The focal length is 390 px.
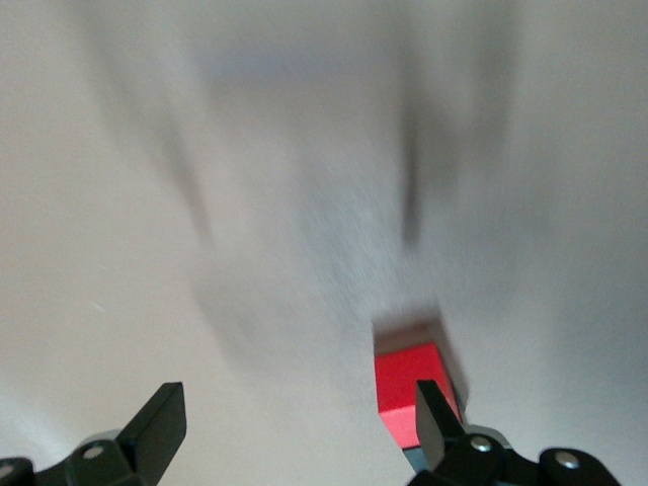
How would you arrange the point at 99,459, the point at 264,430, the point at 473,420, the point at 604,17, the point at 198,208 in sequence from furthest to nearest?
the point at 264,430
the point at 473,420
the point at 198,208
the point at 604,17
the point at 99,459

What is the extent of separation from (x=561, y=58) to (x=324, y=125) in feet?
0.291

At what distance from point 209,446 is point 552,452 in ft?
0.836

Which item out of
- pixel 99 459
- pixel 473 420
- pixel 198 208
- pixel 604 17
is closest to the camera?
pixel 99 459

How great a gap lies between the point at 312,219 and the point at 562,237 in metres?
0.115

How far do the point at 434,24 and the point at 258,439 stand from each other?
274 mm

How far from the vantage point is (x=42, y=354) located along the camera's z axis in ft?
0.792

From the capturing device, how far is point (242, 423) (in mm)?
269

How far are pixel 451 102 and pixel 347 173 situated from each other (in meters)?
0.049

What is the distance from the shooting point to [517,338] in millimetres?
214

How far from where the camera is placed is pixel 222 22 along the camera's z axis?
0.454 ft

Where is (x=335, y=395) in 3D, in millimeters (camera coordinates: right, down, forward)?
(6, 95, 247)

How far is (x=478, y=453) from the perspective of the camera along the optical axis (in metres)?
0.100

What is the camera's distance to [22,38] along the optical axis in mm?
144

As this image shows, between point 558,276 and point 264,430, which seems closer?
point 558,276

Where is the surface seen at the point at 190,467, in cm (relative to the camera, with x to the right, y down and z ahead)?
(-10.6, 17.4, 30.3)

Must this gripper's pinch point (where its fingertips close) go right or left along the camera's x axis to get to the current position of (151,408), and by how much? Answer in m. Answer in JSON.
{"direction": "left", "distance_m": 0.047}

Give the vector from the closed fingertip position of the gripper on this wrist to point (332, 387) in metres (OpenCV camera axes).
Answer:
(0.015, 0.029, 0.079)

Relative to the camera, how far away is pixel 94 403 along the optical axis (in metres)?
0.264

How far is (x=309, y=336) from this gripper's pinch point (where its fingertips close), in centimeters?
5.8

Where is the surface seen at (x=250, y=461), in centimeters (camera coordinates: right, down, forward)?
(-5.8, 16.4, 29.5)

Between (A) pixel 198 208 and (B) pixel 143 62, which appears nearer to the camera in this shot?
(B) pixel 143 62

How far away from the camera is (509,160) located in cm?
16.0

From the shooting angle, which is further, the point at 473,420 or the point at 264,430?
the point at 264,430

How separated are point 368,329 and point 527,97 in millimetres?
134

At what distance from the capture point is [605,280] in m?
0.190

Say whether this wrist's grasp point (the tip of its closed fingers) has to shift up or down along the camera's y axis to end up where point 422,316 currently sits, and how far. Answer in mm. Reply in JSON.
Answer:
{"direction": "up", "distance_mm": 22}
